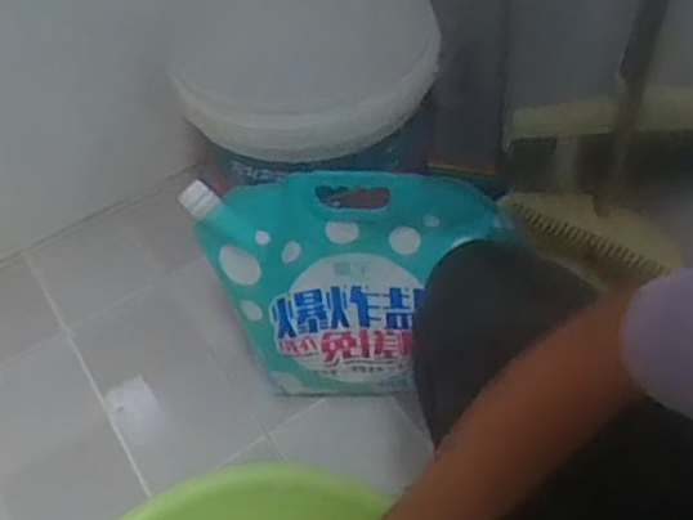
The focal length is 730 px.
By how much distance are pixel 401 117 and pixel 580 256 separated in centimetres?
32.2

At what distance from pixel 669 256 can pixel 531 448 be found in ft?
2.10

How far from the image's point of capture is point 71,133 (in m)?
0.94

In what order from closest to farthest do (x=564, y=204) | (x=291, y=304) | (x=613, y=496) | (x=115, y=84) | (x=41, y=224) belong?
(x=613, y=496) < (x=291, y=304) < (x=115, y=84) < (x=564, y=204) < (x=41, y=224)

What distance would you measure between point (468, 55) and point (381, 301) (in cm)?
43.5

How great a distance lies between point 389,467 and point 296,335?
21.9 cm

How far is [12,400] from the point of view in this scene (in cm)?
92.7

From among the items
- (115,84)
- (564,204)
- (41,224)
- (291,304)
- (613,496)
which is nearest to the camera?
(613,496)

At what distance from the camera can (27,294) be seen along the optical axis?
1044mm

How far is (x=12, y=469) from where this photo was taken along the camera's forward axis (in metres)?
0.87

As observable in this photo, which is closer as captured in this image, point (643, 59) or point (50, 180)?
point (643, 59)

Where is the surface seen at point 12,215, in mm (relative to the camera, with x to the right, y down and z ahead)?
(-472, -63, 1035)

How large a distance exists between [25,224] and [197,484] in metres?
0.56

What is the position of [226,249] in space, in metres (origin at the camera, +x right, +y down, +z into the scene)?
(-0.120, -0.011, 0.731)

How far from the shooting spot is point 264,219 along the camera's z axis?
0.73 metres

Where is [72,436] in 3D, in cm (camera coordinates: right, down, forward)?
(-33.8, 21.8, 90.3)

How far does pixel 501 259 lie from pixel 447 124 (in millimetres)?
671

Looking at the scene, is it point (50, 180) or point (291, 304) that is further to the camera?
point (50, 180)

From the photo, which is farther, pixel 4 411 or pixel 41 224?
pixel 41 224

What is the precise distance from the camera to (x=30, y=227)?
3.452ft

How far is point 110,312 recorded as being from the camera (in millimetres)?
1019

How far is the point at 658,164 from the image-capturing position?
0.88 metres

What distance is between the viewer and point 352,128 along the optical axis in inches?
32.46
